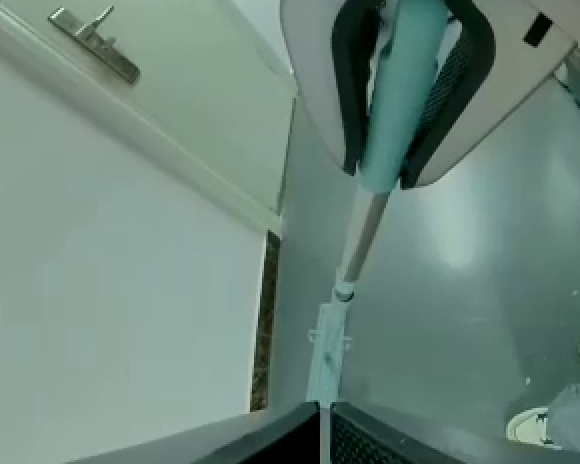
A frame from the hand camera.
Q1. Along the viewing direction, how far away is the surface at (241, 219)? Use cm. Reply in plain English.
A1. The z-distance from the camera to the surface at (241, 219) is 138.1 cm.

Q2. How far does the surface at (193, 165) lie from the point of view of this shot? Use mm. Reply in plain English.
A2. Relative to the camera, the surface at (193, 165) sits at a depth of 1194 mm.

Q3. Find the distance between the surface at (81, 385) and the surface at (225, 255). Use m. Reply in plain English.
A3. The estimated distance from the surface at (225, 255) to the surface at (81, 385) is 0.713 m.

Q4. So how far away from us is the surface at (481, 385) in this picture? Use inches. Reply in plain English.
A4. Measured from the camera, the surface at (481, 385) is 30.0 in away.

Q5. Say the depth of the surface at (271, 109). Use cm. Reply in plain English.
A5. The surface at (271, 109) is at a depth of 180.7 cm.

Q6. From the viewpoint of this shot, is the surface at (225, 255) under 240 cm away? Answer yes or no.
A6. yes

